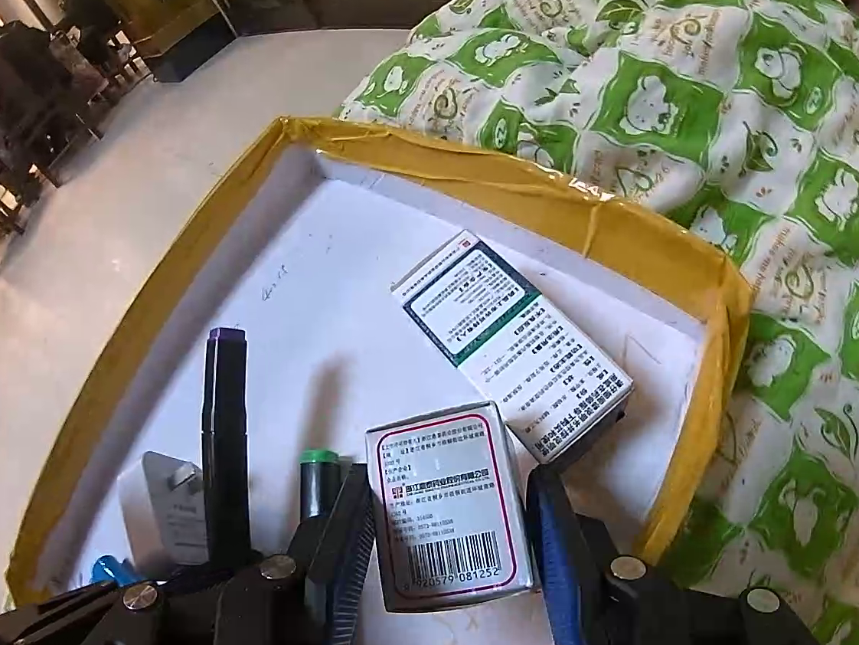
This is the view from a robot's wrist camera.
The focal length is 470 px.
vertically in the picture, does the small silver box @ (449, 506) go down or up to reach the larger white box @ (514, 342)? up
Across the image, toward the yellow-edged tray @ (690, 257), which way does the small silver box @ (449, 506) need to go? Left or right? right
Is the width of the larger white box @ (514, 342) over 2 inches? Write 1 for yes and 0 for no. 0
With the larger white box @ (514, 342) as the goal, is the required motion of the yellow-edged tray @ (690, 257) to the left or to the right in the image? left
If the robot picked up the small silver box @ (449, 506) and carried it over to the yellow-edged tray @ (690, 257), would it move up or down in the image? up
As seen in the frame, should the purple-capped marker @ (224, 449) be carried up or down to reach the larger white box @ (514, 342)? up
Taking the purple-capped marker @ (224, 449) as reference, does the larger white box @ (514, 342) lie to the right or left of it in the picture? right
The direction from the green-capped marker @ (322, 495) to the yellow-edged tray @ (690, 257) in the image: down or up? up
